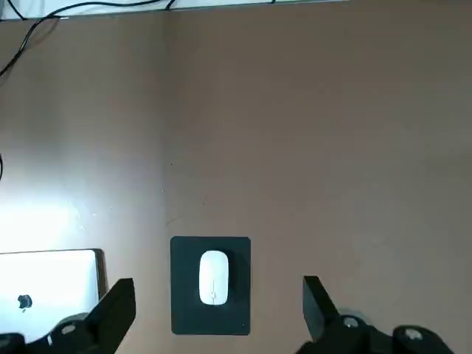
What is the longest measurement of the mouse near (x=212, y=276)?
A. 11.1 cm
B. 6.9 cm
A
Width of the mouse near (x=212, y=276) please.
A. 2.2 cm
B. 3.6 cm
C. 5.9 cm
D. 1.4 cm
C
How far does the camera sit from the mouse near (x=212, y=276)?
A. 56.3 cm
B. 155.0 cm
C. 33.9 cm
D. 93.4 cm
A
